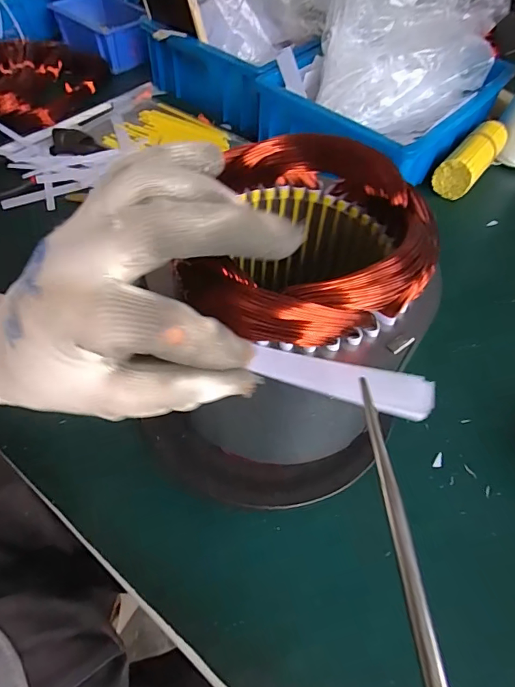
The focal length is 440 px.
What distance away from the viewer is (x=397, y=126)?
462 millimetres

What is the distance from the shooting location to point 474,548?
0.295 m

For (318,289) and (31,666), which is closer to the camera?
(318,289)

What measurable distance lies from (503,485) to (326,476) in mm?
132

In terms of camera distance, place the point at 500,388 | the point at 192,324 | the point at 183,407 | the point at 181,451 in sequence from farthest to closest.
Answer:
the point at 500,388 > the point at 181,451 > the point at 183,407 > the point at 192,324

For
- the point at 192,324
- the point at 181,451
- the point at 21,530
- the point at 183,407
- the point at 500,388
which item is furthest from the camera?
the point at 21,530

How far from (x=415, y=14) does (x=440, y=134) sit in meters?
0.120

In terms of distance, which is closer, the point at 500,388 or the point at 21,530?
the point at 500,388

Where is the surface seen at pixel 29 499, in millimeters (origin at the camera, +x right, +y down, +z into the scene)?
(-245, 168, 468)

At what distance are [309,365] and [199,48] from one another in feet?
1.640

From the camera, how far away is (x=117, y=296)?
155mm

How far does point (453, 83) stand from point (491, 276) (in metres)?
0.215

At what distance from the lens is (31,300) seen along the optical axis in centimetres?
14.9

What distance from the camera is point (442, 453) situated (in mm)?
326

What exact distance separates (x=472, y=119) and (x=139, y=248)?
0.515 meters

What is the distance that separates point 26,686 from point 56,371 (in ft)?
0.963

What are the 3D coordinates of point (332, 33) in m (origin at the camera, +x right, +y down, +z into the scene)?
(0.085, -0.352, 0.496)

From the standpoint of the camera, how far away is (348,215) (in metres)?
0.261

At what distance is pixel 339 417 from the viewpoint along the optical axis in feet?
0.741

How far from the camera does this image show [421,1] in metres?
0.432

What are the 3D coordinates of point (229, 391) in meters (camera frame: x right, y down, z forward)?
(-0.012, 0.020, 0.182)

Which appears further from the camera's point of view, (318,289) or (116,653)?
(116,653)

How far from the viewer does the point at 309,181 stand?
273 millimetres
